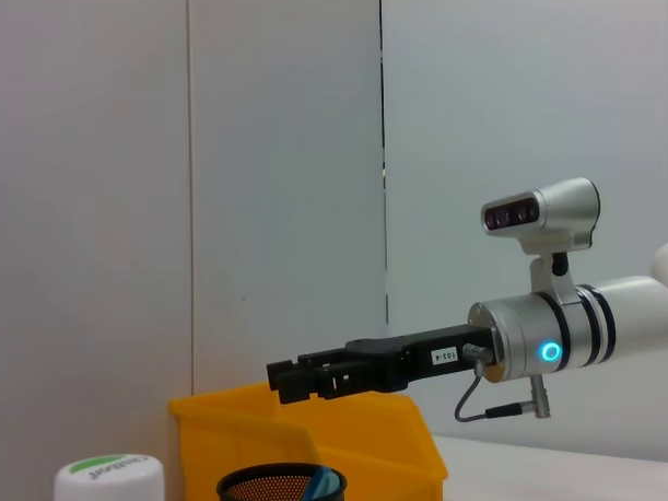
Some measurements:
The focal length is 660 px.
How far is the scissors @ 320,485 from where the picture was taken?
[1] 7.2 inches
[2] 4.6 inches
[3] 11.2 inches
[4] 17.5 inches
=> [4]
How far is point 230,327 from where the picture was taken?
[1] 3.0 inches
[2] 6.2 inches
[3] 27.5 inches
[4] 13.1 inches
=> [3]
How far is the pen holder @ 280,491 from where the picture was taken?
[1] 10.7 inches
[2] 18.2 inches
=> [2]
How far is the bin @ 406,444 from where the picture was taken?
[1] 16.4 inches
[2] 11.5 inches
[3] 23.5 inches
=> [3]
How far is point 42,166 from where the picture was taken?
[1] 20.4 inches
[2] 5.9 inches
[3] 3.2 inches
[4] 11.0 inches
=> [1]
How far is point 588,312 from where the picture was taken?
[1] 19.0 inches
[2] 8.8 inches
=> [1]
